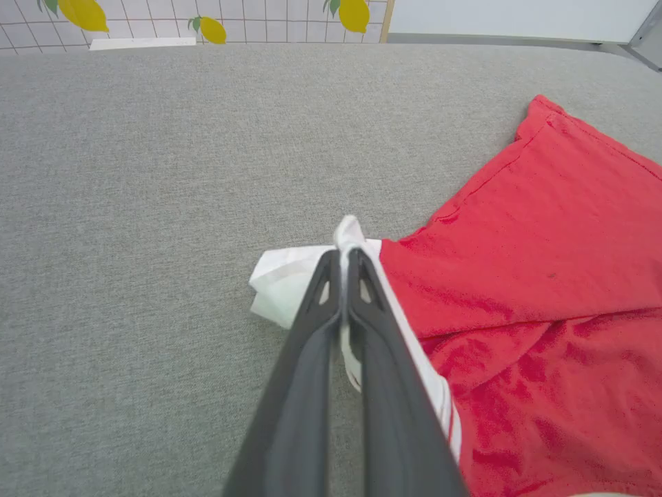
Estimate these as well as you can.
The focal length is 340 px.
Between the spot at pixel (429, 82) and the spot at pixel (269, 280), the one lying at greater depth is the spot at pixel (429, 82).
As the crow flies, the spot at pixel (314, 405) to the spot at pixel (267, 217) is 16.4 centimetres.
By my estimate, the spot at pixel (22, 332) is 16.6 centimetres from the camera.
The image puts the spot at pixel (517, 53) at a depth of 42.8 centimetres.
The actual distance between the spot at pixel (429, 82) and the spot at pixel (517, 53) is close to 19.5 centimetres.
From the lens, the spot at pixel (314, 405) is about 6.3 centimetres away.
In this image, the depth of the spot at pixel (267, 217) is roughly 21.5 centimetres.
